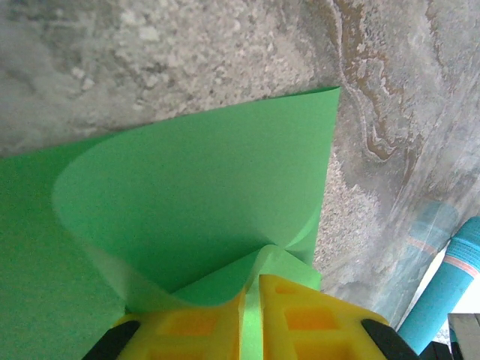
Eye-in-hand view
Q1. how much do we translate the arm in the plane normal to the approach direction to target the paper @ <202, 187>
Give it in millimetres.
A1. Roughly 10 mm to the left and 41 mm up.

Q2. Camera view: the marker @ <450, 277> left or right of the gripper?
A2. right

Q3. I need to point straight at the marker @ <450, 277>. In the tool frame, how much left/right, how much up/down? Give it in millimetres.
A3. Aligning the claw with the marker @ <450, 277> in the gripper frame takes 239 mm to the right and 179 mm down.

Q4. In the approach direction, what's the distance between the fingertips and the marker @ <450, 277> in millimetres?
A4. Still 193 mm.

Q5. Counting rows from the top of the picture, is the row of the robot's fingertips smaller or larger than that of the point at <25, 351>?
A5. The row number is smaller for the robot's fingertips.

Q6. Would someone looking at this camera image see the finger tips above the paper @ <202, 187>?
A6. No.

